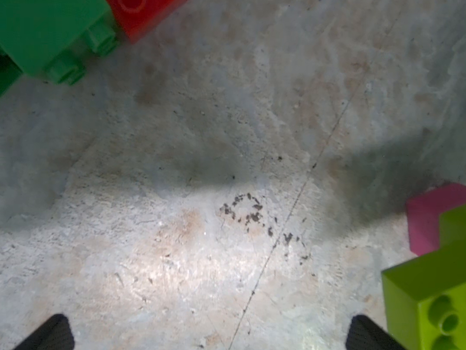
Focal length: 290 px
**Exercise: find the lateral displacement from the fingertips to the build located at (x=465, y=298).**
right: 9.3cm

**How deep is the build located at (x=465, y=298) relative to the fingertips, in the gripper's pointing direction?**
1.0cm

